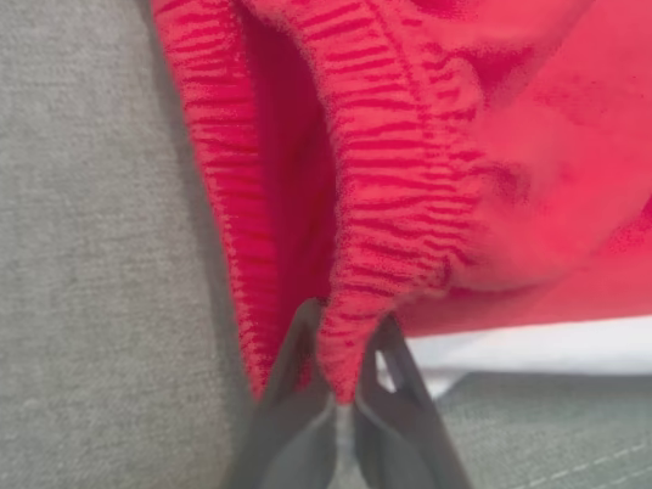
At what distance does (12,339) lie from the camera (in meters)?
0.101

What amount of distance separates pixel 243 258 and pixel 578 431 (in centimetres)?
8.5

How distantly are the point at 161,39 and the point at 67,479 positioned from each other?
0.091 metres

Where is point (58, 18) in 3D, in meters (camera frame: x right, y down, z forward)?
(-0.056, -0.047, 0.129)

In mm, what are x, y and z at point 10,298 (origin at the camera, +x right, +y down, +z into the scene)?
(-54, 9, 104)

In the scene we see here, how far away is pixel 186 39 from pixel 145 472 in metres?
0.087

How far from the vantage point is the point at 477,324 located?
123 mm

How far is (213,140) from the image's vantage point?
12.3 centimetres

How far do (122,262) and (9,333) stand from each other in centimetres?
2.2

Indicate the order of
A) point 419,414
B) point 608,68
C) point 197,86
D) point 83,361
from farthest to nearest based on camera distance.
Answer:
point 608,68, point 197,86, point 83,361, point 419,414

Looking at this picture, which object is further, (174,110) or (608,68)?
(608,68)

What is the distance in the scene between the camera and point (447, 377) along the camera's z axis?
12.0cm

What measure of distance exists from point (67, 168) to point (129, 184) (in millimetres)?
11

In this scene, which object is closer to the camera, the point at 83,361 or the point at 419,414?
the point at 419,414

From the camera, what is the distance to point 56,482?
3.77 inches

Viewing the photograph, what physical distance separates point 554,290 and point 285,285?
62mm

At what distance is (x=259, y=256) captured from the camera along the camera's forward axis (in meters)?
0.116

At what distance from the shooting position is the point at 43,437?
0.319 ft

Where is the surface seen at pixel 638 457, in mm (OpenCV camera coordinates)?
(75, 51, 136)

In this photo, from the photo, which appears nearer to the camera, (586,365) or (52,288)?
(52,288)

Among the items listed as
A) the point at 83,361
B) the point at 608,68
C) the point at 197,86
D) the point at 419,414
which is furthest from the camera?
the point at 608,68

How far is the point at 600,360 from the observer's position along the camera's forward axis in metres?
0.131

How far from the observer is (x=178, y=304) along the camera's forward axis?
0.112 metres
